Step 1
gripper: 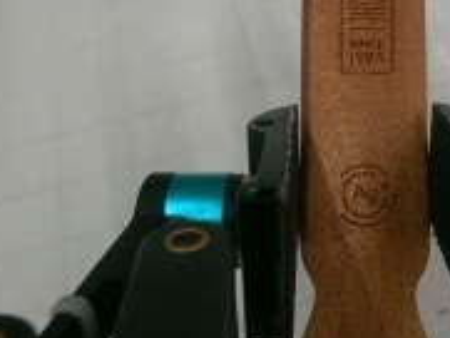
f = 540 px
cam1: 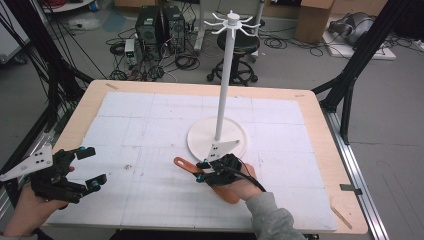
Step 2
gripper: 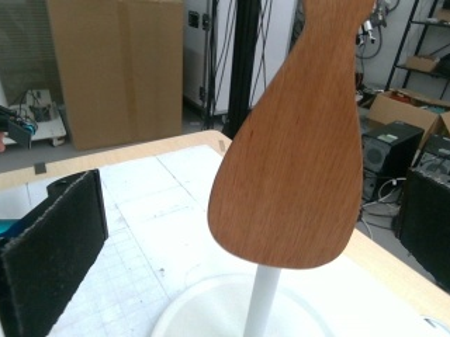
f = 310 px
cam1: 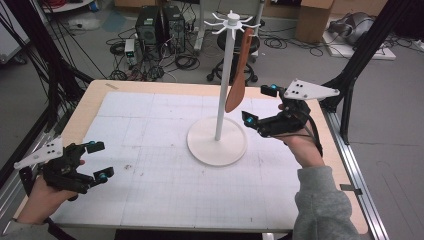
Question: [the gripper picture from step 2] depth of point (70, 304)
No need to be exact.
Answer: about 358 mm

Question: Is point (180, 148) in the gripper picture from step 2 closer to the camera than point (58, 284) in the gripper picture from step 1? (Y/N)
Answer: N

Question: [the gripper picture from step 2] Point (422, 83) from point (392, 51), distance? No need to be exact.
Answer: about 444 mm

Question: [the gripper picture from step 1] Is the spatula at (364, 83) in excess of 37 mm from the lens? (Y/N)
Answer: Y

